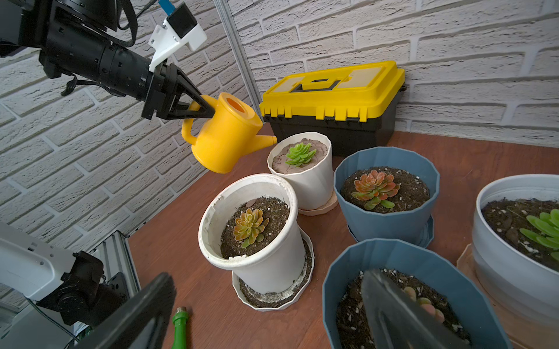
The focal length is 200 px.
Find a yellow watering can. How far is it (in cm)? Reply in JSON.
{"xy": [228, 138], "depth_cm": 36.2}
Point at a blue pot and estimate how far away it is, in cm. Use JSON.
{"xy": [389, 253], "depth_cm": 23.3}
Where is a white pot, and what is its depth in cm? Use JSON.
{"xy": [268, 270], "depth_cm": 28.7}
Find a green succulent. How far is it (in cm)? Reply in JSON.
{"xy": [300, 155], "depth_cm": 40.5}
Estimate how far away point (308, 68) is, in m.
0.66
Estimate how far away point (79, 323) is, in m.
0.41
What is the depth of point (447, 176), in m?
0.39
